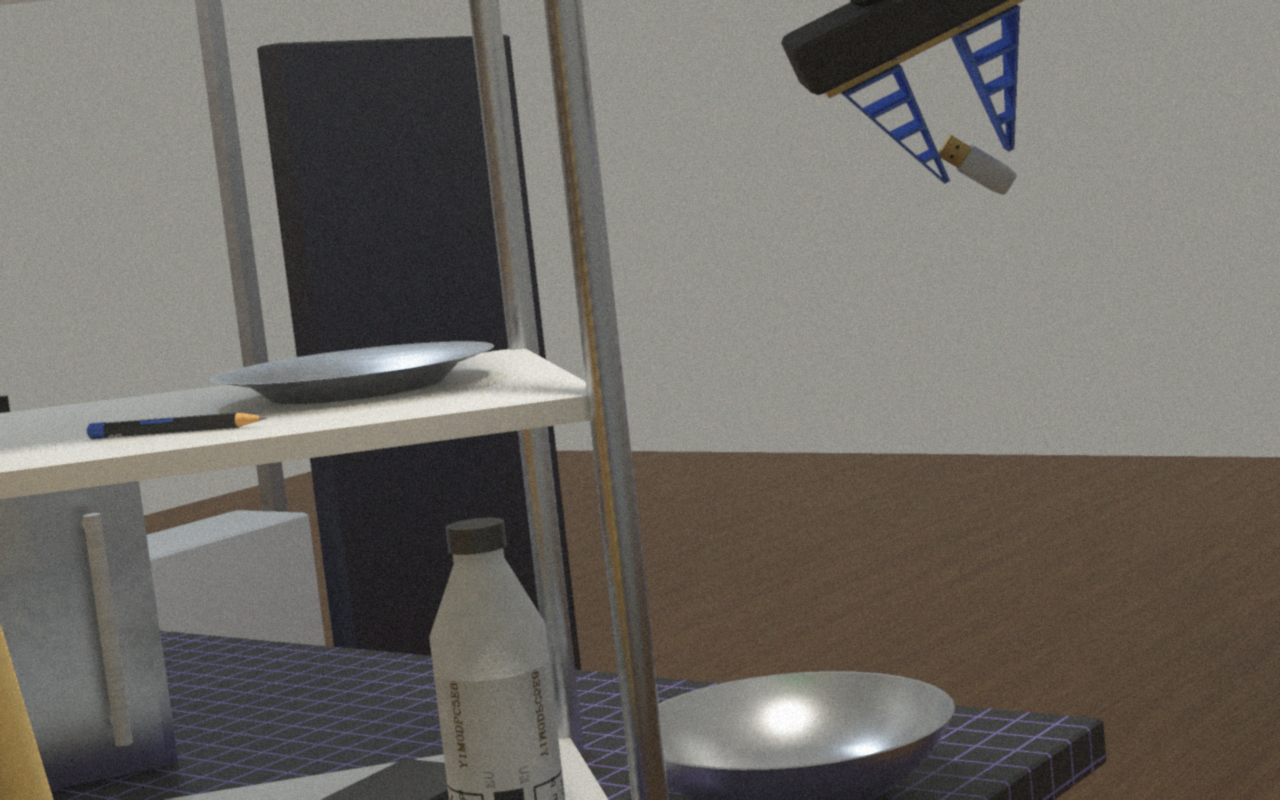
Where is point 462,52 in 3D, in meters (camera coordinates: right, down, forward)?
(-0.299, -0.586, 3.428)

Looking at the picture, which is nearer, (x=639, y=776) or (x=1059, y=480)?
(x=639, y=776)

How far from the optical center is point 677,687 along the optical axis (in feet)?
4.721

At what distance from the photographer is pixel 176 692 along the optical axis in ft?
5.182

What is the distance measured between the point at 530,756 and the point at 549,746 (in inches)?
0.55

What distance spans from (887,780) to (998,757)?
4.90 inches

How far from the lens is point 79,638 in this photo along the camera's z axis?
134.2 centimetres

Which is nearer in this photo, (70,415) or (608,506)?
(608,506)

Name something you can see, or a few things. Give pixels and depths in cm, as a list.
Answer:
- plug [978,165]: 98.3 cm
- bottle [493,676]: 102.7 cm

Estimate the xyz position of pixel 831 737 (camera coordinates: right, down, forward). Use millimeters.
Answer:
(117, 205, 1237)

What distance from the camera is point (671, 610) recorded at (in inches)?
173.32

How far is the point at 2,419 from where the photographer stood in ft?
3.877

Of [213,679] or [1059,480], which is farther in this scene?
[1059,480]

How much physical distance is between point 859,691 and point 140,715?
48.4cm

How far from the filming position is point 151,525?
246.95 inches

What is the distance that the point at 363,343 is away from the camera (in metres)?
3.237

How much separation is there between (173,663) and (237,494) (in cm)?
512.3

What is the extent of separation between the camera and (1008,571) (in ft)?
14.526
